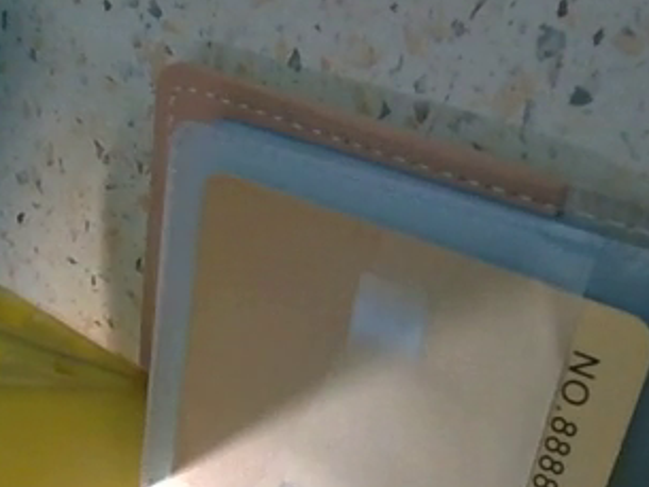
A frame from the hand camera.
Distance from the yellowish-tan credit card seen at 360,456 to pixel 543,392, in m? 0.025 m.
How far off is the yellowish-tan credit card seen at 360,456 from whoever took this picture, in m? 0.097 m.
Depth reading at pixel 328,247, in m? 0.098 m.
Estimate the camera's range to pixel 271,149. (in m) 0.105 m.
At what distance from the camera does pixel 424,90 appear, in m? 0.096 m.
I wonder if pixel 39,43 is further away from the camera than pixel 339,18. Yep.
